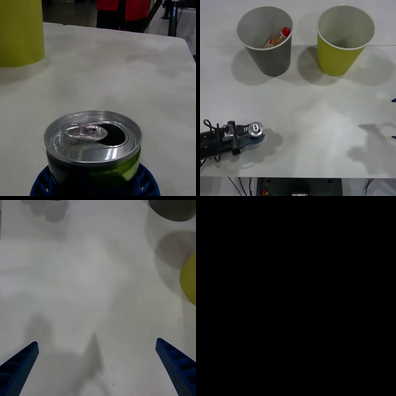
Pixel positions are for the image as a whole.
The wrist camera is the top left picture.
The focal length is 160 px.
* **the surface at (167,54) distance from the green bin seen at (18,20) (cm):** 44.5
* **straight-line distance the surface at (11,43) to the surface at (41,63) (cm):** 8.4
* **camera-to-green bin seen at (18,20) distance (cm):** 36.9
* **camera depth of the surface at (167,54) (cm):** 55.2
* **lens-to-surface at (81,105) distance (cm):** 29.2
